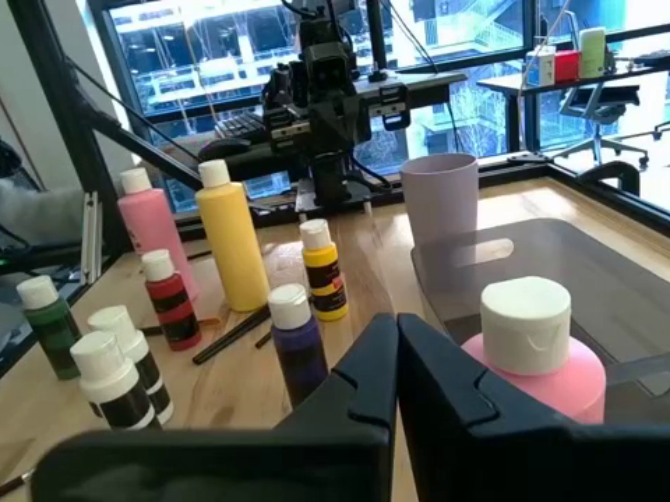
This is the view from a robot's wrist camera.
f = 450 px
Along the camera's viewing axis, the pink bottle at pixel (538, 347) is 0.13m out.
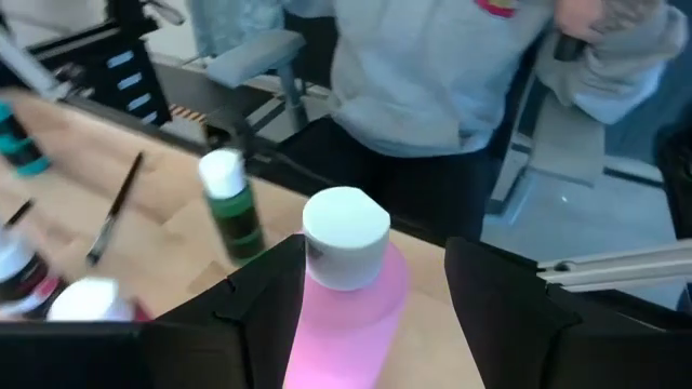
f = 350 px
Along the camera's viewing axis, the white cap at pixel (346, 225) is 0.11m out.
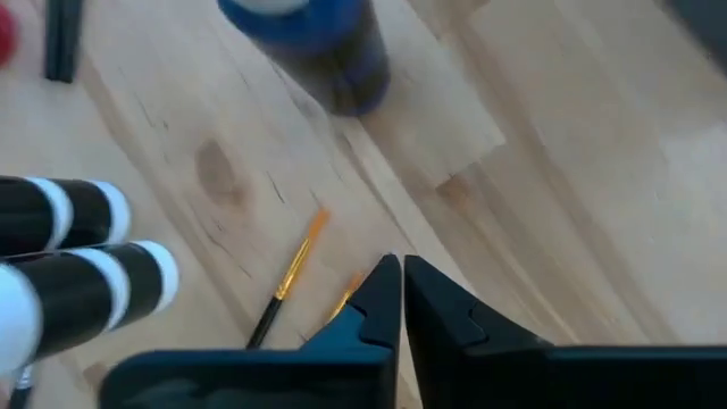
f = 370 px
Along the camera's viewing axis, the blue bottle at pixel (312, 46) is 0.09m out.
